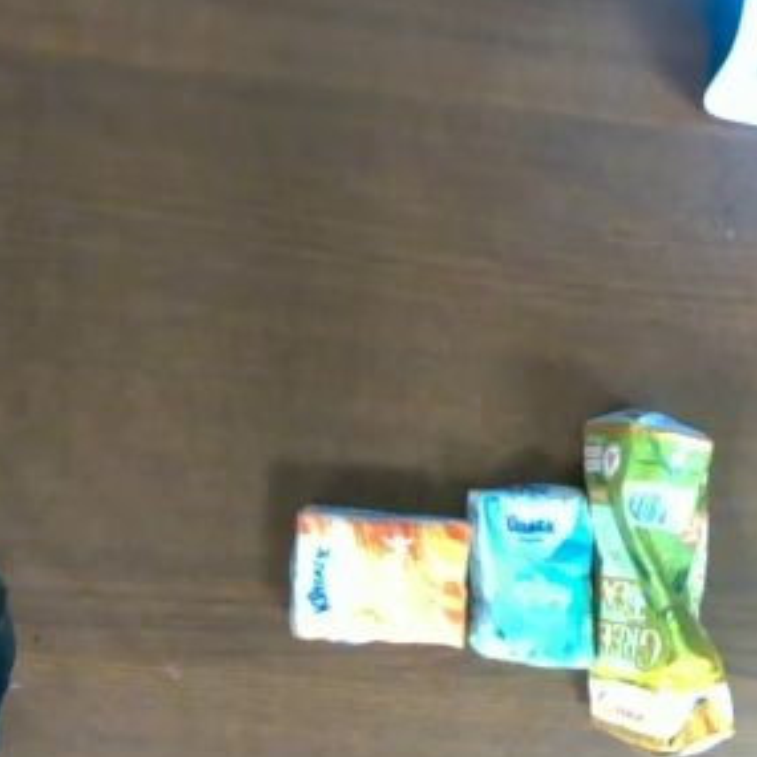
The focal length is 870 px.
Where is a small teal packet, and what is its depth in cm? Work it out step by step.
Pixel: (529, 564)
Edges: (531, 487), (531, 665)
Size in pixels = 665 - 487 = 178 px
Actual size ~ 7.4 cm
Depth = focal length * actual size / size in pixels = 870 * 7.4 / 178 = 36.2 cm
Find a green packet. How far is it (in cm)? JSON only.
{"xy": [660, 681], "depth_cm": 34.8}
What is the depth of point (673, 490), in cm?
36.7
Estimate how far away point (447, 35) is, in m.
0.457
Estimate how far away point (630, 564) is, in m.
0.364
